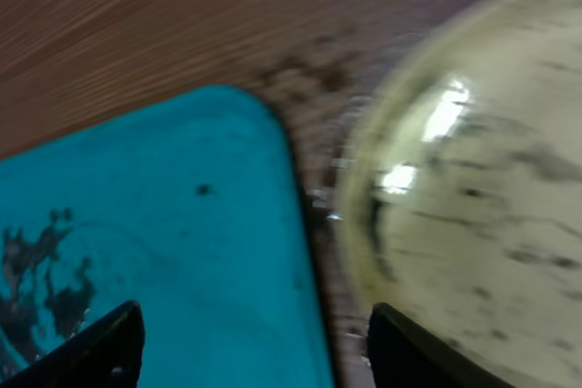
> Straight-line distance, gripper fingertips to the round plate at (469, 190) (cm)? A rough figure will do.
12
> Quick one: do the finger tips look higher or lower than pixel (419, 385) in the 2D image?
higher
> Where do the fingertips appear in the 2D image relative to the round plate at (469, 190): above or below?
below
